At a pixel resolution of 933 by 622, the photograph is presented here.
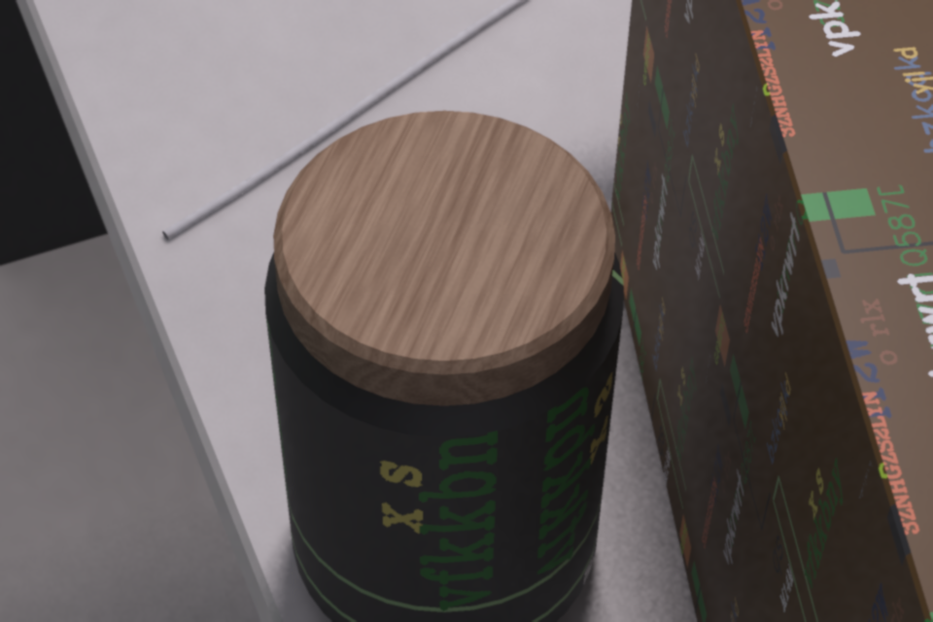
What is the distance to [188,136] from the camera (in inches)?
24.19

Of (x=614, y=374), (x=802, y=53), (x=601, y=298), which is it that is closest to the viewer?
(x=802, y=53)

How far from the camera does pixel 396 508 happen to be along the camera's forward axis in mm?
446

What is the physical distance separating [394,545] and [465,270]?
0.240 ft

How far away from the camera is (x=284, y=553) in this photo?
0.53 meters

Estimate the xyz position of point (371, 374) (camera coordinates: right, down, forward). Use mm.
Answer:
(-19, 13, 414)

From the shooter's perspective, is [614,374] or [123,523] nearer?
[614,374]

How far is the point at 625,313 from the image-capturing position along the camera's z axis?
575 mm

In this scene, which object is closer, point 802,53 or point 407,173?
point 802,53

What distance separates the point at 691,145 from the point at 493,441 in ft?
0.29

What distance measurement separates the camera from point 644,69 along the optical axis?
509 mm

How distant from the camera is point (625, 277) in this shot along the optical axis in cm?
57.0

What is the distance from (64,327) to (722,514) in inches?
39.64

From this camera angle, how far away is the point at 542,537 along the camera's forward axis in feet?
1.53

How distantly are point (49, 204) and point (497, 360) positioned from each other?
3.469 ft

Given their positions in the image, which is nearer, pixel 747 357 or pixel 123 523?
pixel 747 357

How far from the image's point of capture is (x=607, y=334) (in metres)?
0.43

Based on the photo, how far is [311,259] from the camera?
0.42m

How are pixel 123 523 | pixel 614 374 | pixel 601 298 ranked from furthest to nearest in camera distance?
pixel 123 523 > pixel 614 374 > pixel 601 298

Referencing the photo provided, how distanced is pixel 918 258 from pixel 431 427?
4.34 inches

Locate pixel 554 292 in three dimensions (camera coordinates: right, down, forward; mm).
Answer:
(18, -4, 419)

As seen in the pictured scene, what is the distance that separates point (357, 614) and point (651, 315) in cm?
11.3

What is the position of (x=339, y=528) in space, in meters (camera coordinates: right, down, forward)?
(-0.029, 0.050, 0.465)
